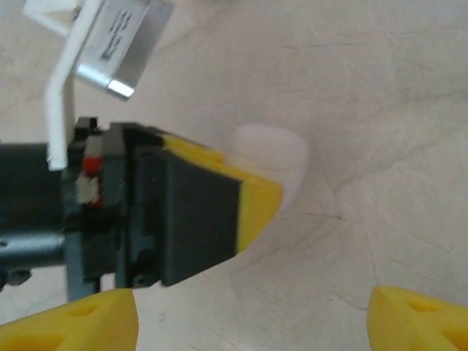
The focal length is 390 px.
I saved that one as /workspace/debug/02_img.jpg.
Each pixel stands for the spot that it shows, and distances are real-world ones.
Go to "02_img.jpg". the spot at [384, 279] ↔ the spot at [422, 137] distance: 83 mm
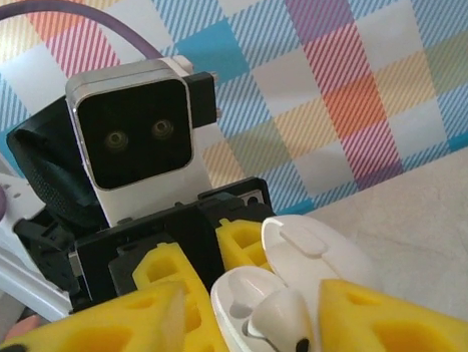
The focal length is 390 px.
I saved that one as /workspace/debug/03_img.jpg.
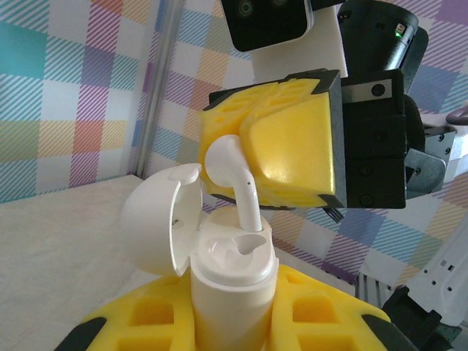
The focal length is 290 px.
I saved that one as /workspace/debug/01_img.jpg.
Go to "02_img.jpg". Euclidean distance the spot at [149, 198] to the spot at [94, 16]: 72 mm
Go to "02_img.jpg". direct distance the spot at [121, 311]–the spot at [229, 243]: 96 mm
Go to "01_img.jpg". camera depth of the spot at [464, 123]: 259 mm
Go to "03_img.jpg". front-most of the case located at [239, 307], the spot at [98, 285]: the case located at [239, 307]
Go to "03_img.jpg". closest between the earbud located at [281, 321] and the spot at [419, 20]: the earbud located at [281, 321]
